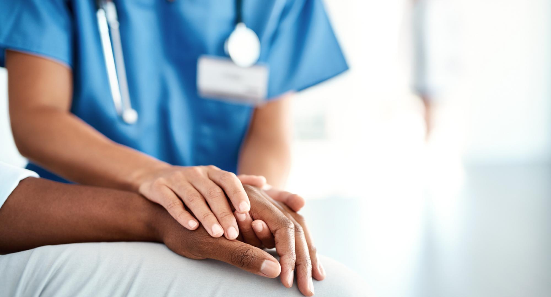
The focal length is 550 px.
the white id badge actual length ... 0.091 m
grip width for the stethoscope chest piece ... 0.043 m
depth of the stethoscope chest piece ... 0.680 m
